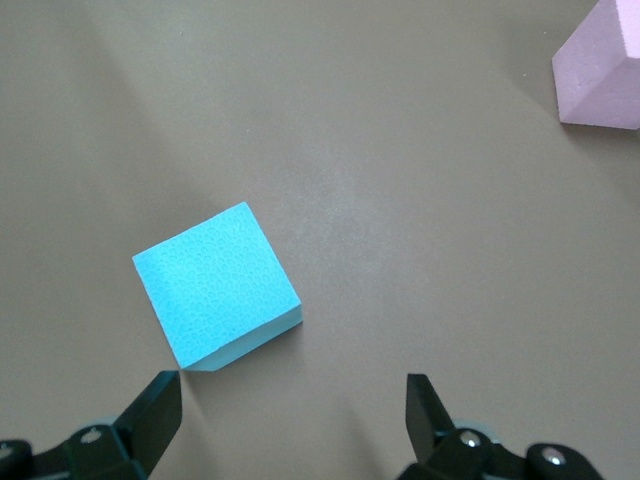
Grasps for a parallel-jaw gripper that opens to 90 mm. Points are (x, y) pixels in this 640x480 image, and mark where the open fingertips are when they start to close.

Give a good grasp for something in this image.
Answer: [[155, 330], [295, 255]]

